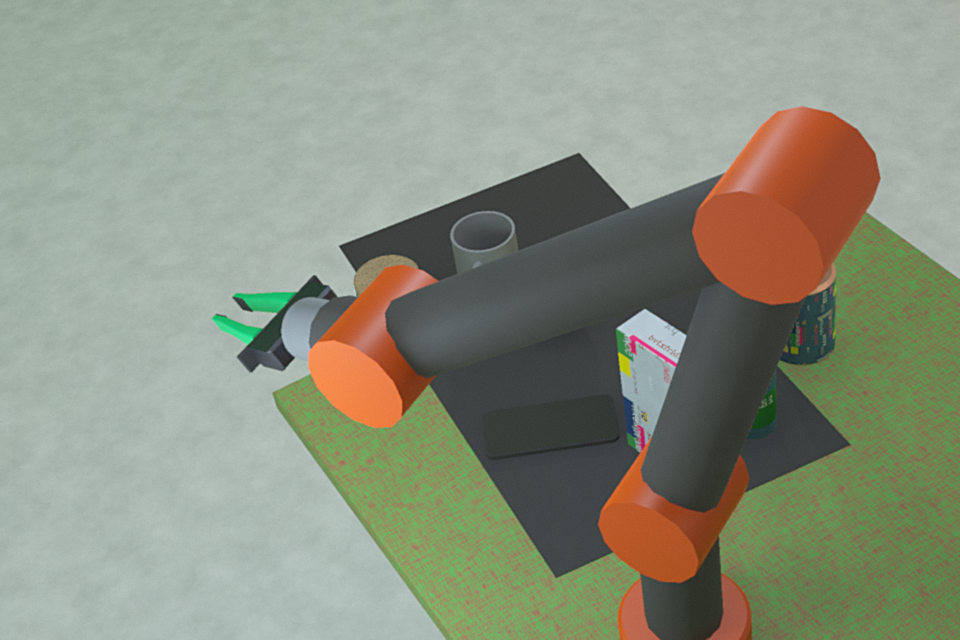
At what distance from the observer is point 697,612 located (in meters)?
1.437

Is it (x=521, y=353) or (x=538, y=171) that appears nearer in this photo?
(x=521, y=353)

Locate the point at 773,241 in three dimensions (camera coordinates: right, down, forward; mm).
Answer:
(194, -52, 1062)

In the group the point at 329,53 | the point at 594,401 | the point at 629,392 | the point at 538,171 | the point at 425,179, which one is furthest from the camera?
the point at 329,53

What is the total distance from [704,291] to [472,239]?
2.453 feet

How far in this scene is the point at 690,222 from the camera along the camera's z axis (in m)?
1.113

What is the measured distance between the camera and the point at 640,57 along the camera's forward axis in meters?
3.594

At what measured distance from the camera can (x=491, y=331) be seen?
4.075ft

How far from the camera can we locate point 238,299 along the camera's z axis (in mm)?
1567

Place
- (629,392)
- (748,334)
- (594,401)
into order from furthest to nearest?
(594,401), (629,392), (748,334)

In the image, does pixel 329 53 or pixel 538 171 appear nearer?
pixel 538 171

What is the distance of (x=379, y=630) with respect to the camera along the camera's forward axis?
98.37 inches

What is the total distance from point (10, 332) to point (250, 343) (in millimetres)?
1841

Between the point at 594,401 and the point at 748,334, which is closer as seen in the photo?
the point at 748,334

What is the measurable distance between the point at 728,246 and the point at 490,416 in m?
0.704

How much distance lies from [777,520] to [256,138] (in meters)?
2.195

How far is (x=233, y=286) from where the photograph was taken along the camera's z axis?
318.3 cm

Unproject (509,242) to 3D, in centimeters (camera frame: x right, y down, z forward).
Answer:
(3.4, -8.9, 183.8)

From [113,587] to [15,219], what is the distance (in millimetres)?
1120

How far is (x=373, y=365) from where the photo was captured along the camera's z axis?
128.9 cm

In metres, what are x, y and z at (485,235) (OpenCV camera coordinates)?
(0.007, -0.100, 1.903)

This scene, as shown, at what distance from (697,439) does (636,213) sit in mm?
208

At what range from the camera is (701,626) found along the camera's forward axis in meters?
1.452
